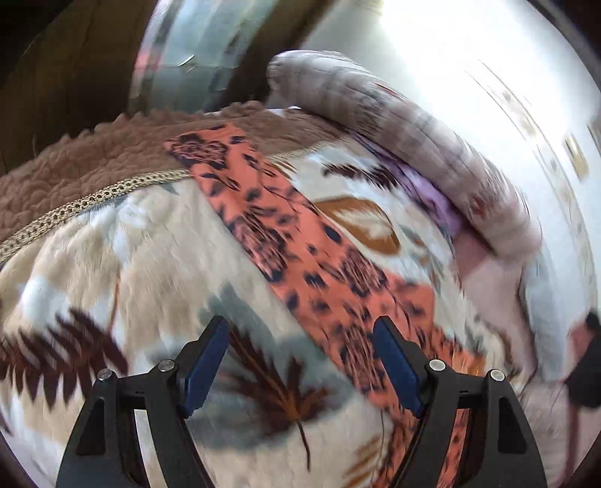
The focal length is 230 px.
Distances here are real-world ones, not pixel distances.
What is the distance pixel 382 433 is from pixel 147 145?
42.2cm

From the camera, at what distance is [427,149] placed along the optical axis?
0.352 metres

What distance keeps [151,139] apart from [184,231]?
0.485 ft

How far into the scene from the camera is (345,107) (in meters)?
0.391

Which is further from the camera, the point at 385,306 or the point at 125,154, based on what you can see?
the point at 385,306

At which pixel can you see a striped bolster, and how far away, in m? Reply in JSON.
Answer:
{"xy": [394, 124], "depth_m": 0.357}

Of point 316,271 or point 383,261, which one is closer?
point 316,271

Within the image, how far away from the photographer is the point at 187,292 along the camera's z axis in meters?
0.162

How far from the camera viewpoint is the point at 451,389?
0.179 ft

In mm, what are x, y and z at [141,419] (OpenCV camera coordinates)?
(-105, 107, 96)

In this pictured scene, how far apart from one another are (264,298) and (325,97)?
1.405 feet

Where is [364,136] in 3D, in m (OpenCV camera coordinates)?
(0.144, -0.269, 0.444)

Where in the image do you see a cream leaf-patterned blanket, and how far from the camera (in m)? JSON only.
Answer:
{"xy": [142, 240], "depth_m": 0.158}

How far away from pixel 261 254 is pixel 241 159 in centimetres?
14.0

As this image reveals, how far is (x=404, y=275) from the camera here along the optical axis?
0.346 meters

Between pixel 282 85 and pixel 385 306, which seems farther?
pixel 282 85

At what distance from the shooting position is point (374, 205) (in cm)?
38.4

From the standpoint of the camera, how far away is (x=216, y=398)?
132mm

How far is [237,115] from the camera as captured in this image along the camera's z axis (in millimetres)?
332
